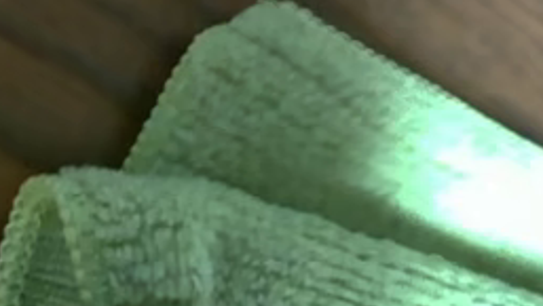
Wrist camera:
Query: Pick the nearer of point (x=212, y=254) and point (x=518, y=117).
Result: Point (x=212, y=254)
Query: quick q: point (x=339, y=7) under 0.09 m from the cam? Answer yes or no.
Result: No
Query: Could you estimate how far point (x=199, y=74) is from the camera?
Result: 0.121 m
Query: Find the depth of point (x=32, y=108).
Result: 0.108 m
